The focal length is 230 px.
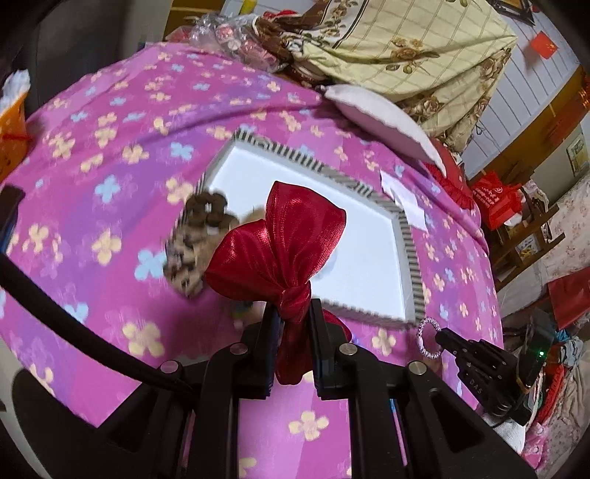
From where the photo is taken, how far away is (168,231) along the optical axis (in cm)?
22.9

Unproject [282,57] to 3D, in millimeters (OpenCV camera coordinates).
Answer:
(-49, -724, 637)

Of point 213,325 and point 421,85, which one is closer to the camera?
point 213,325

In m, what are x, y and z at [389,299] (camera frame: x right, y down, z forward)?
(0.142, 0.078, 0.318)

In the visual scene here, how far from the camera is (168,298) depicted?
198 millimetres

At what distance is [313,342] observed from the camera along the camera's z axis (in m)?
0.082

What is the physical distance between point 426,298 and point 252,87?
629mm

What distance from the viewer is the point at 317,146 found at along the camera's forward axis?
1.446ft

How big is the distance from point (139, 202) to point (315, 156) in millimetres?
323

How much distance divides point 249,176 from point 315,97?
43.2 centimetres

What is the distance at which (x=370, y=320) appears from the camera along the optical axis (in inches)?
9.99

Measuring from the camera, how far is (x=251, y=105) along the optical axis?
0.388 meters

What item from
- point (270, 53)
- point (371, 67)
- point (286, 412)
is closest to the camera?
point (286, 412)

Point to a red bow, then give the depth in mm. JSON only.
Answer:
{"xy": [280, 254], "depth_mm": 109}

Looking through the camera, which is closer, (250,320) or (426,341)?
(250,320)

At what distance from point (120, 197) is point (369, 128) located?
0.590 metres

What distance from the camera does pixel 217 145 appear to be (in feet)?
1.066

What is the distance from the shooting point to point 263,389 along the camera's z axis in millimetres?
63

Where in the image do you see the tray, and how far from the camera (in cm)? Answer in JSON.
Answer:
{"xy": [368, 258], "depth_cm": 33.8}
